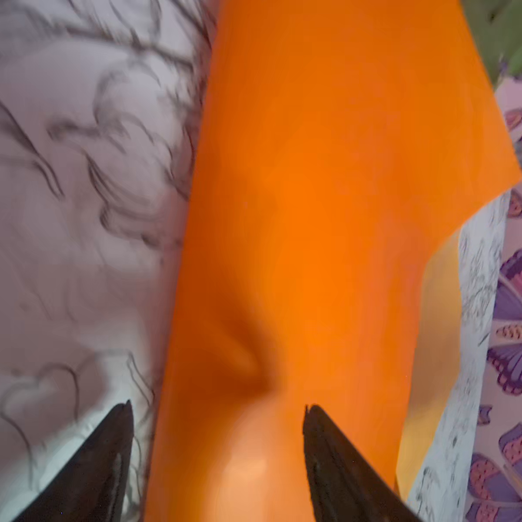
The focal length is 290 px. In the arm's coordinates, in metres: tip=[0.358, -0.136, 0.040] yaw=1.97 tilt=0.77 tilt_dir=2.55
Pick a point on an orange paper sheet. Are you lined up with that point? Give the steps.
Orange paper sheet: pixel (356, 147)
Going straight down, the gripper lands at: (169, 389)
Error right in the image ≈ 0.066 m
Error up in the image ≈ 0.090 m
Image right, in the arm's axes = (cos(yaw), sin(yaw)) = (cos(1.97), sin(1.97)) = (-0.389, 0.921)
Image up, in the arm's axes = (-sin(yaw), cos(yaw)) = (-0.921, -0.389)
Move = error right × image right + error up × image up = 0.066 × (-0.389, 0.921) + 0.090 × (-0.921, -0.389) = (-0.109, 0.026) m
New position = tip + move = (0.358, -0.136) + (-0.109, 0.026) = (0.249, -0.110) m
Distance to move = √((-0.109)² + 0.026²) = 0.112 m
Lined up (within 0.02 m)? 0.112 ≥ 0.02, so no
